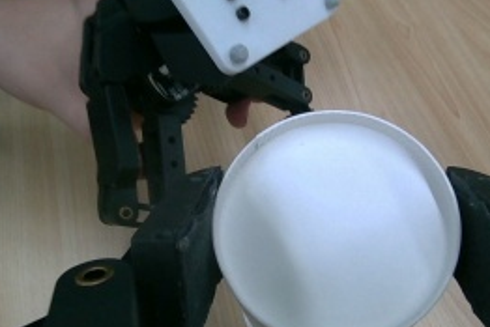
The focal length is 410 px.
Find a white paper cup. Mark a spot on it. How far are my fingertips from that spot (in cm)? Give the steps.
Where the fingertips would meet: pixel (332, 199), depth: about 11.2 cm
White paper cup: pixel (337, 219), depth: about 8.5 cm
Ahead = object depth - fingertip depth = 8.5 - 11.2 = -2.7 cm
Right of the fingertips: about -0.1 cm
Down from the fingertips: about 0.3 cm
Distance = sqrt(ahead^2 + right^2 + down^2) = sqrt((-2.7)^2 + (-0.1)^2 + 0.3^2) = 2.7 cm
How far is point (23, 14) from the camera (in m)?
0.191
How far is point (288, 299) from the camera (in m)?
0.079
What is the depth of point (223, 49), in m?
0.127
